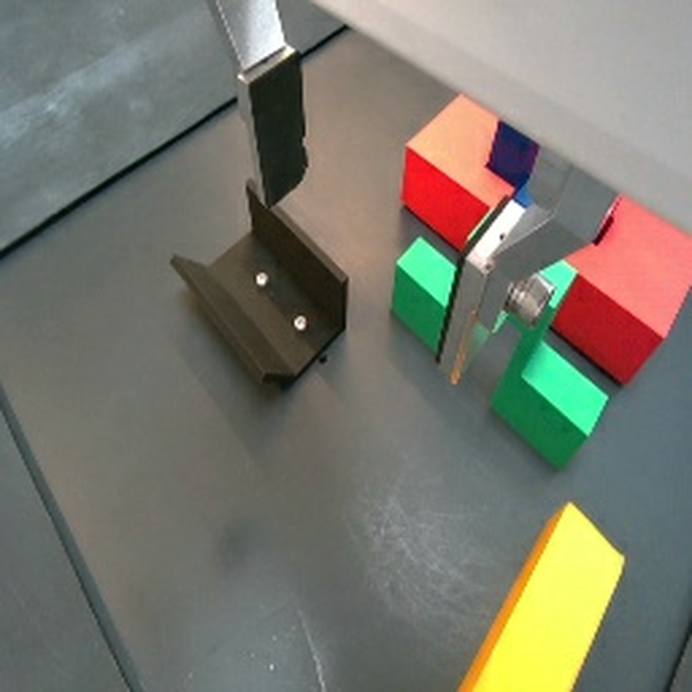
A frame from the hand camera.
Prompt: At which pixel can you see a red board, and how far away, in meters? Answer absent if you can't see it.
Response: absent

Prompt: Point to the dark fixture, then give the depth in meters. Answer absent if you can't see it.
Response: column 266, row 298, 0.364 m

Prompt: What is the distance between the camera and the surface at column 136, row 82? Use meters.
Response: About 0.436 m.

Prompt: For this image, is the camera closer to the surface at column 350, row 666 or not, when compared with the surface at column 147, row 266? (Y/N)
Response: Y.

